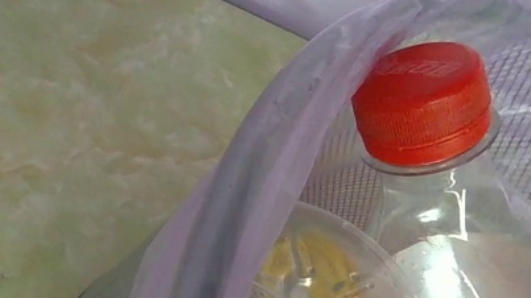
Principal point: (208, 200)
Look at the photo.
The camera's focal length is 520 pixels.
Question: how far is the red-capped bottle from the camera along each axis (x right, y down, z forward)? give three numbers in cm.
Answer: 7.4, 1.9, 13.4

